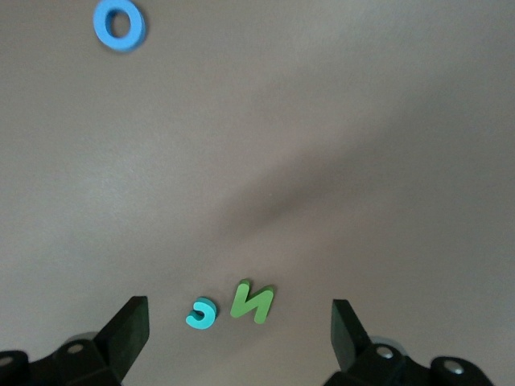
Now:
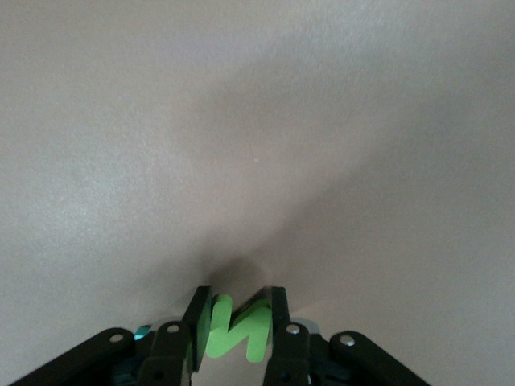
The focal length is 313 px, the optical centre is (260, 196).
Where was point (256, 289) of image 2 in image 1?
[268, 276]
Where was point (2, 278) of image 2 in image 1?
[121, 268]
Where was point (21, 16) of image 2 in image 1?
[136, 124]
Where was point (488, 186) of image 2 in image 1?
[415, 213]
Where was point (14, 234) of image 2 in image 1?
[128, 243]
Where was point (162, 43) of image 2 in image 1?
[213, 135]
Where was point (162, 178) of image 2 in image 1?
[213, 211]
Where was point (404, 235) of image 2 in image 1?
[361, 244]
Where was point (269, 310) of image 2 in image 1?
[277, 289]
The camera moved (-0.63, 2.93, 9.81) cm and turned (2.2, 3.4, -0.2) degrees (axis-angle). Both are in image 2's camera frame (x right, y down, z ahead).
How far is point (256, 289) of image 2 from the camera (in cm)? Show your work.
In image 1: (268, 276)
Lens distortion: small
Without the rotation = (268, 276) rotated by (-2.2, -3.4, 0.2) degrees = (249, 289)
Disparity in x = 249 - 256 = -7 px, too small to triangulate
Depth by eye ~ 15.8 cm
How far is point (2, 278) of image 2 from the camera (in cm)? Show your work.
In image 1: (121, 268)
Lens distortion: small
Without the rotation = (121, 268) rotated by (-2.2, -3.4, 0.2) degrees = (96, 283)
Disparity in x = 96 - 2 = 94 px
Pixels from centre = 96 - 260 = -164 px
Depth = (focal length * move right - pixels from centre * move ahead) / disparity = (313 * (-0.63) - (-164) * 9.81) / 94 = (-197.19 - (-1608.84)) / 94 = 1411.65 / 94 = 15.0 cm
